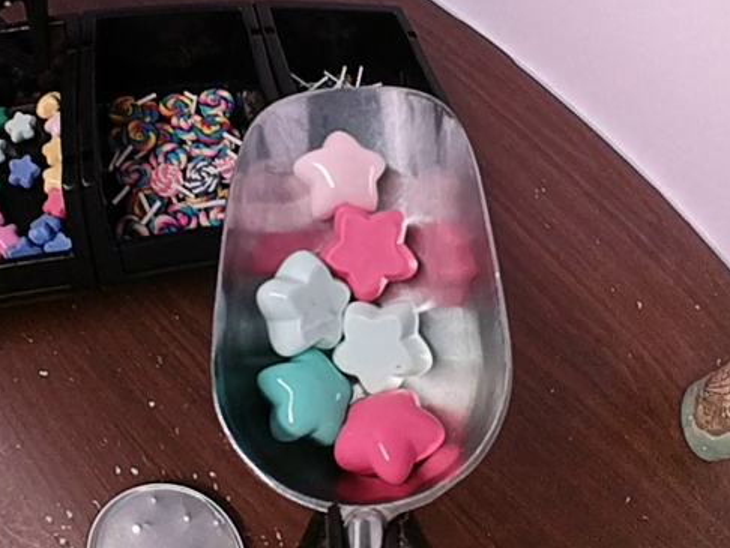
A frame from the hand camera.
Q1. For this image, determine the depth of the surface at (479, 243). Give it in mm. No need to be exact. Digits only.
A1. 107

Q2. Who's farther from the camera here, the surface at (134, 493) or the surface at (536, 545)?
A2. surface at (536, 545)

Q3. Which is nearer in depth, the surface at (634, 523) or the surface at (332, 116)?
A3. surface at (332, 116)

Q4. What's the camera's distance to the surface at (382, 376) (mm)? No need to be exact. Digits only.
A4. 105

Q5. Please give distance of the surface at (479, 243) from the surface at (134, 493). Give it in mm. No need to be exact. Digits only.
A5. 242

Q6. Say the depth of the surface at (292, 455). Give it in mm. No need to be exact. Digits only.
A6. 93

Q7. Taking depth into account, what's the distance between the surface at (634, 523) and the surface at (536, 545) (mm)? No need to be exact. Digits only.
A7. 91

